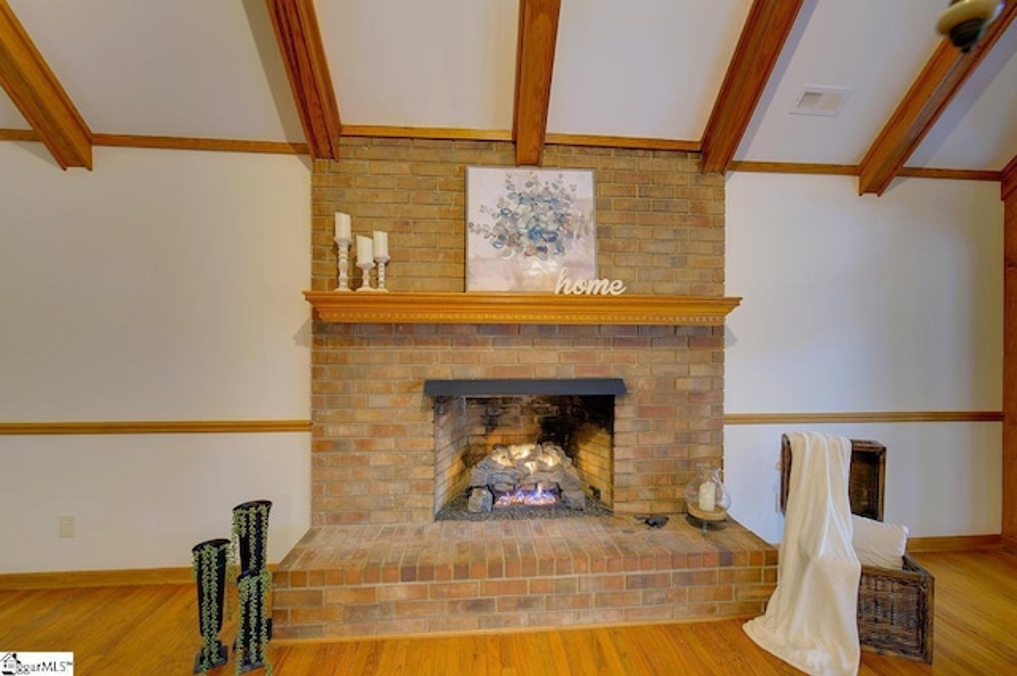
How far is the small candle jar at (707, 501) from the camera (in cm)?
220.1
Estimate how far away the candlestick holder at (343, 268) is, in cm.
214.6
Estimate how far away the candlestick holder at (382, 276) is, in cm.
216.0
